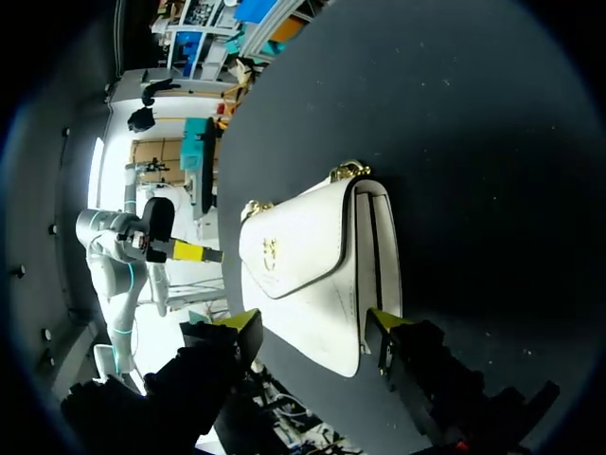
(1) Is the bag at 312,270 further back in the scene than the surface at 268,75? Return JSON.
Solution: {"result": false}
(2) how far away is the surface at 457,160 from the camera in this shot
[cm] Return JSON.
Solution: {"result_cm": 10}
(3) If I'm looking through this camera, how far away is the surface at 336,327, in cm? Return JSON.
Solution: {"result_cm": 12}
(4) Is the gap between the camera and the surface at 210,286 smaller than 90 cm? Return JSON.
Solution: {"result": false}
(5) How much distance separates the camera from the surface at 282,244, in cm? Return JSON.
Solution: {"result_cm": 17}
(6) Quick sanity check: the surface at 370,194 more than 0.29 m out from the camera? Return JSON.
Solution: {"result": false}
